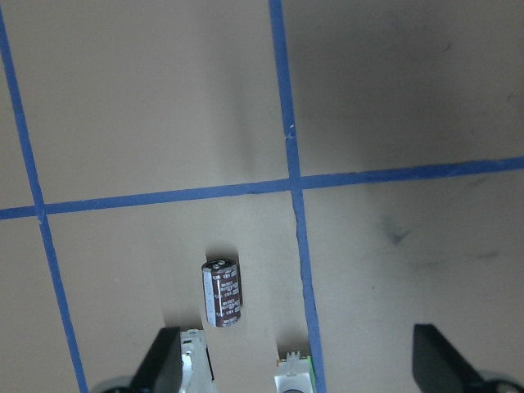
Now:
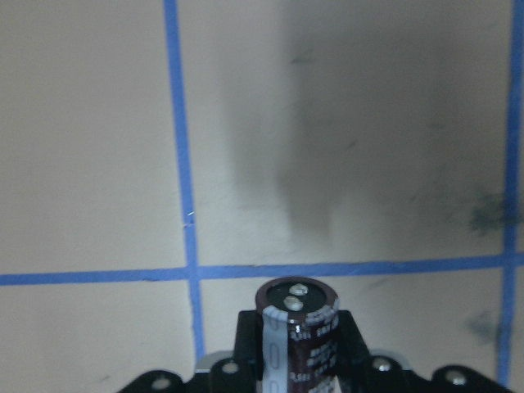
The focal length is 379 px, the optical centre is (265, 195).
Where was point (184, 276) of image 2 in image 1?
[287, 187]
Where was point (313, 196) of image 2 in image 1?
[411, 100]
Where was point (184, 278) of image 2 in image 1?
[287, 189]
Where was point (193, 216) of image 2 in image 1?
[294, 129]
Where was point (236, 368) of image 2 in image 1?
on the gripper
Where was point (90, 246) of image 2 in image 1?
[197, 164]
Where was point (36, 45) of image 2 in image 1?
out of view
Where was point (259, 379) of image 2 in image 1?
moved
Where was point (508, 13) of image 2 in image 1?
out of view
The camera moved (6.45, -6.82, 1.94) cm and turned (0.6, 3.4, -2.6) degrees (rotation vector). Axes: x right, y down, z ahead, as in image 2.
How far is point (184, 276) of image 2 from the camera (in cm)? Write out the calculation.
Match in image 1: (287, 187)
Lens distortion: small
Corrected for the turn = (287, 187) rotated by (-0.6, -3.4, 2.6) degrees = (265, 191)
Disparity in y = 191 - 276 = -85 px
Pixels from centre = 191 - 195 = -4 px
Depth = (focal length * move down - pixels from centre * move ahead) / disparity = (379 * (-6.82) - (-4) * 1.94) / (-85) = (-2584.78 - (-7.76)) / (-85) = -2577.02 / (-85) = 30.3 cm
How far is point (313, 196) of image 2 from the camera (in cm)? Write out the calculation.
Match in image 1: (411, 100)
Lens distortion: small
Corrected for the turn = (411, 100) rotated by (-0.6, -3.4, 2.6) degrees = (389, 112)
Disparity in y = 112 - 196 = -84 px
Pixels from centre = 112 - 195 = -83 px
Depth = (focal length * move down - pixels from centre * move ahead) / disparity = (379 * (-6.82) - (-83) * 1.94) / (-84) = (-2584.78 - (-161.02)) / (-84) = -2423.76 / (-84) = 28.9 cm
